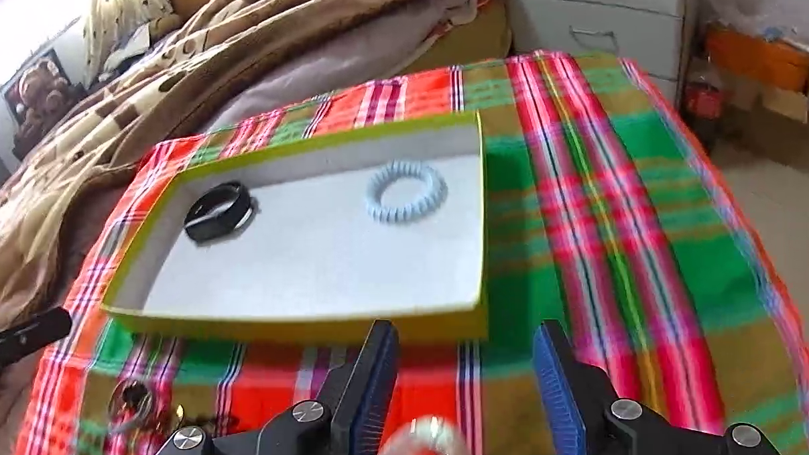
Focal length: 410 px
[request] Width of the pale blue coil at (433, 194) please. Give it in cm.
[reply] 5.5
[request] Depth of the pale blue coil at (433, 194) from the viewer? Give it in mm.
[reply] 261
